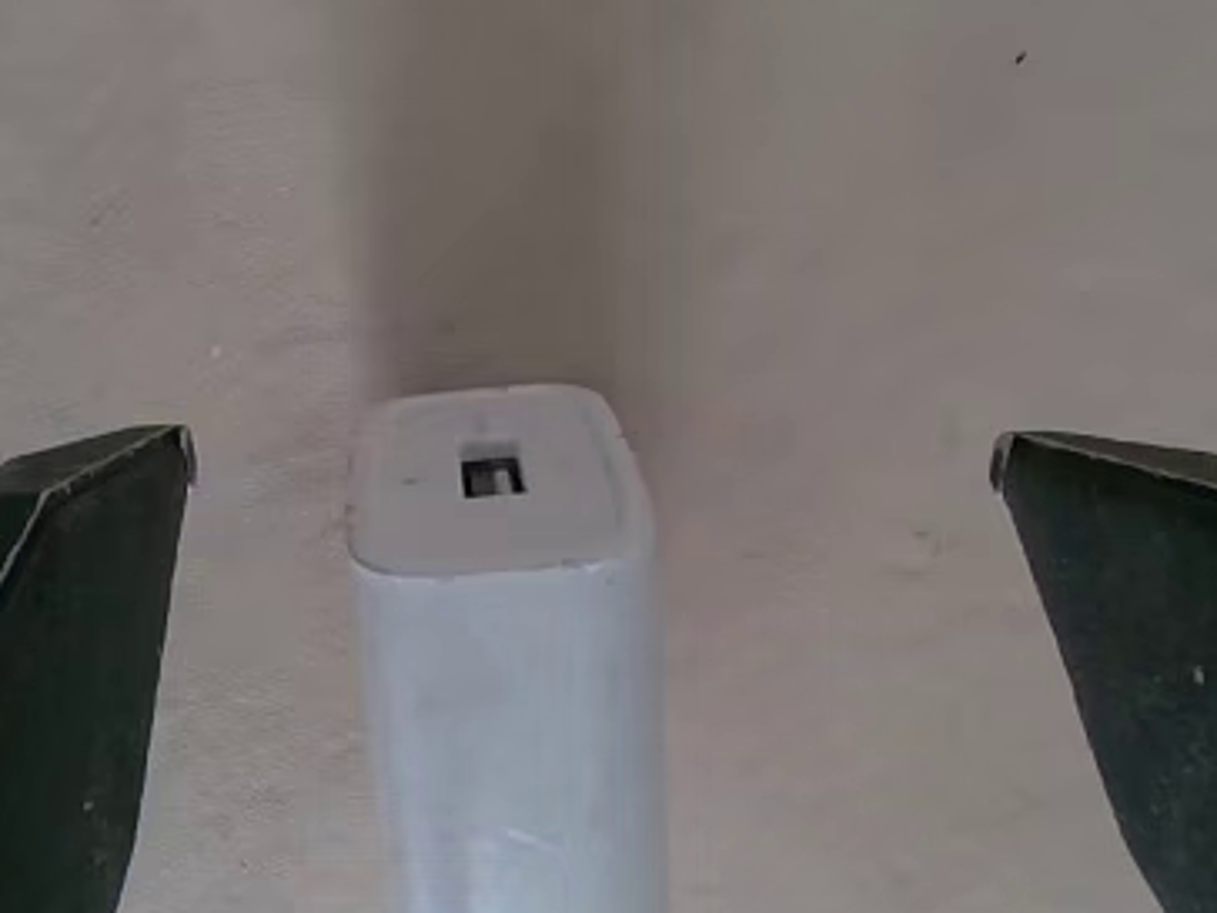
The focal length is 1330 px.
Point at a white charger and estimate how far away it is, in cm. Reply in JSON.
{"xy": [503, 543], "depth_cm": 10.5}
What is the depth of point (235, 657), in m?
0.141
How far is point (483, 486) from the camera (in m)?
0.111
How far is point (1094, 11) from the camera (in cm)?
13.1
